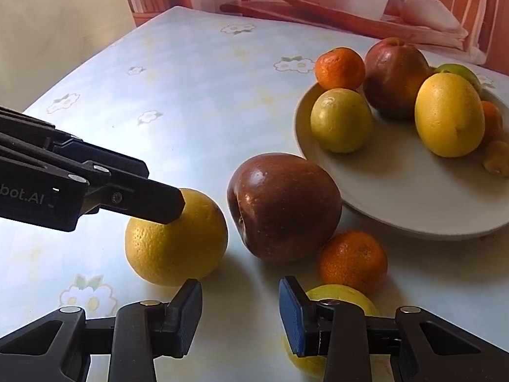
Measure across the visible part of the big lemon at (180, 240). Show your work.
Physical size ≈ 5.6 cm
Edges: (133, 268), (223, 215)
Apparent size = √((223 − 133)² + (268 − 215)²) = 104 px
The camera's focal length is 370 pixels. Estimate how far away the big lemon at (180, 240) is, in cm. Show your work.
Distance from the camera = focal length × physical size / apparent size = 370 × 5.6 / 104 = 19.9 cm
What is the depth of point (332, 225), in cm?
19.8
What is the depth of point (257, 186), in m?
0.195
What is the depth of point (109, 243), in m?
0.256
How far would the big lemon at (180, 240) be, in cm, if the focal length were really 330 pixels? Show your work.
Distance from the camera = focal length × physical size / apparent size = 330 × 5.6 / 104 = 17.8 cm
